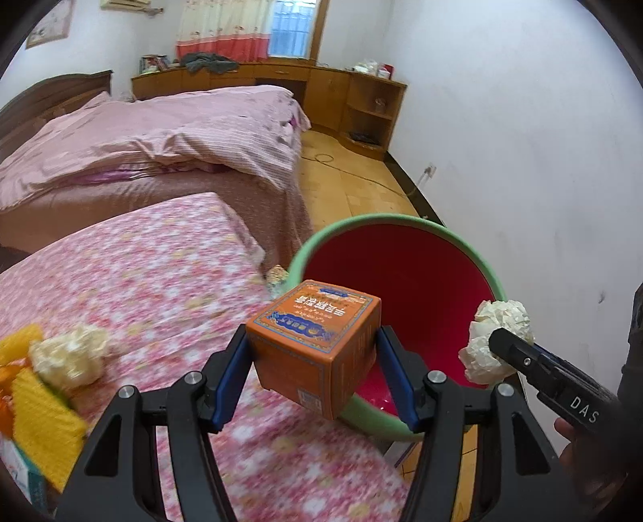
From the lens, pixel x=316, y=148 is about 84 in away.
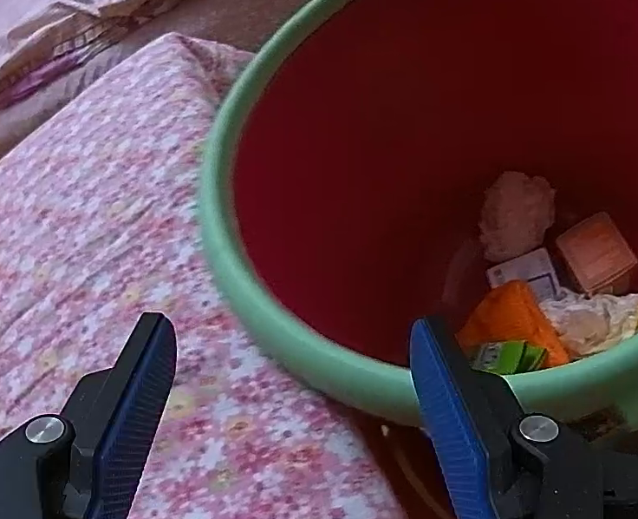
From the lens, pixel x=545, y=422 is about 3 in away.
